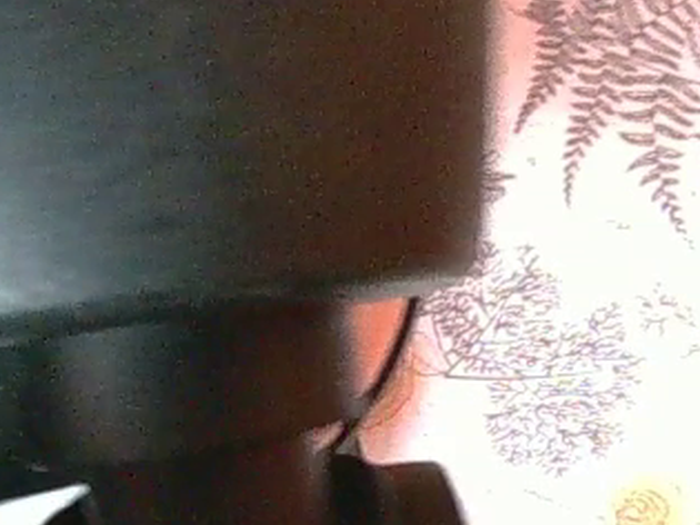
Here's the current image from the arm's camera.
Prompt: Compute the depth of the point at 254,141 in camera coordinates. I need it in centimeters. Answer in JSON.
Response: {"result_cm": 5.2}

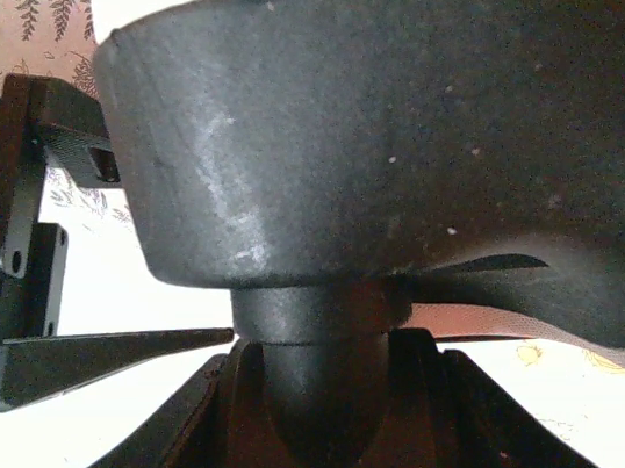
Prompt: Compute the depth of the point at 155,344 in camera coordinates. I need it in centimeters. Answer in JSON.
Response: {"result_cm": 16.5}

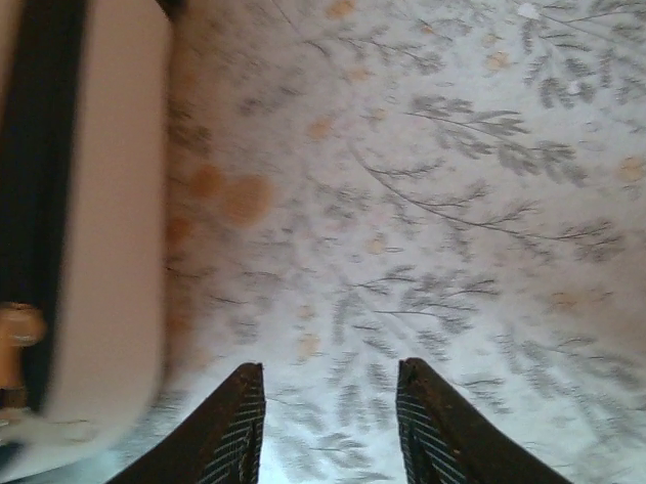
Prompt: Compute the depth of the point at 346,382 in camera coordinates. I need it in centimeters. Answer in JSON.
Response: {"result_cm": 20.6}

